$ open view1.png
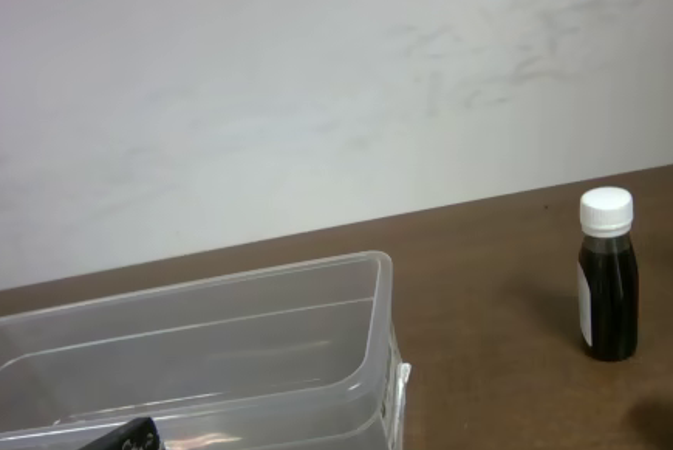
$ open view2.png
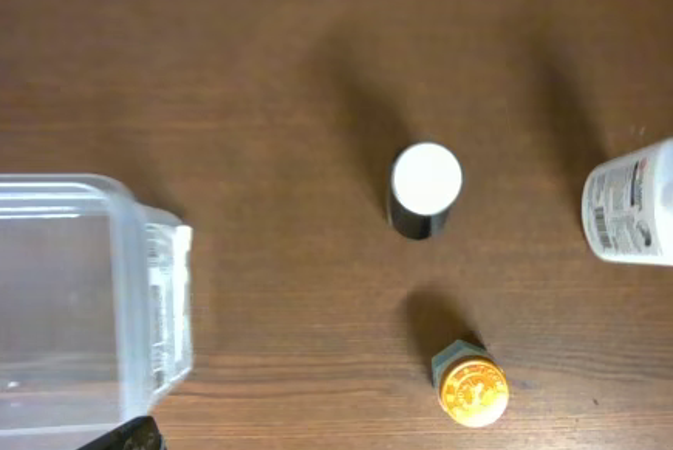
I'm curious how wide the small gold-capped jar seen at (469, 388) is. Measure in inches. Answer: approx. 2.1 in
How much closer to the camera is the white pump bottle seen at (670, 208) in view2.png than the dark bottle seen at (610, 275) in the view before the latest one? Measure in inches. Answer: 2.9 in
